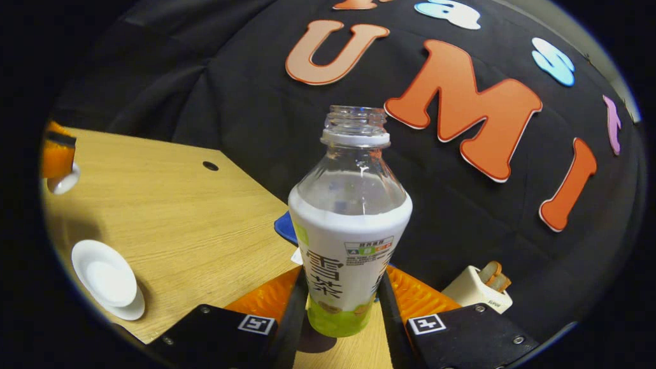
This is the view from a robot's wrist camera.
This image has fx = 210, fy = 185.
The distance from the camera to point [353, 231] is 7cm.
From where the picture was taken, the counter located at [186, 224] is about 27cm away.
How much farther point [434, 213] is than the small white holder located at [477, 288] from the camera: 17cm.
